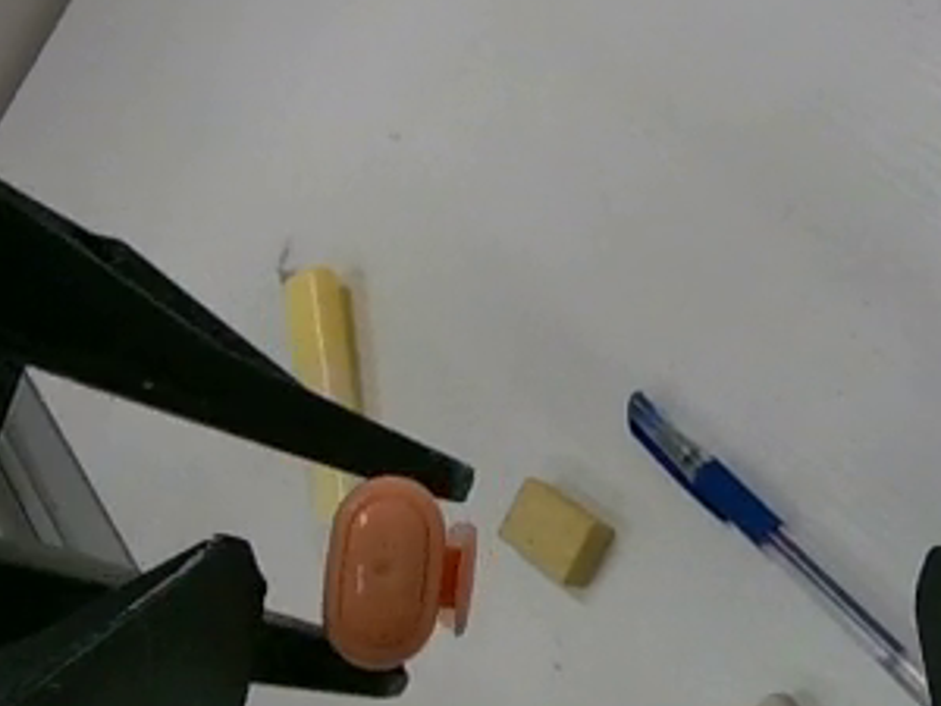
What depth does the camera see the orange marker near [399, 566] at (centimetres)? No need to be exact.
16 centimetres.
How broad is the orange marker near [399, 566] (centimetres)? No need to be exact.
2 centimetres.
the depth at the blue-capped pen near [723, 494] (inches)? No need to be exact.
14 inches.
